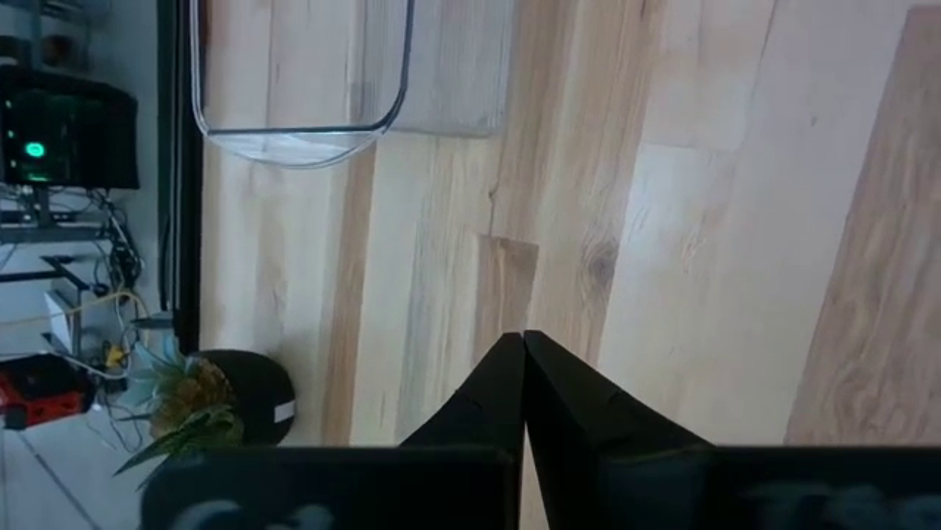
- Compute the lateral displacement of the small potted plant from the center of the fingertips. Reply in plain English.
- Seen from the wrist camera, the small potted plant is offset from the fingertips by 19.6 cm left.
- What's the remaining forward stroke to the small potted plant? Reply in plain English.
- The axial distance from the jaws to the small potted plant is 18.7 cm.
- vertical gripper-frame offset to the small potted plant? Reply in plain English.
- To line the gripper up with the small potted plant in its own frame, it must move 14.4 cm down.
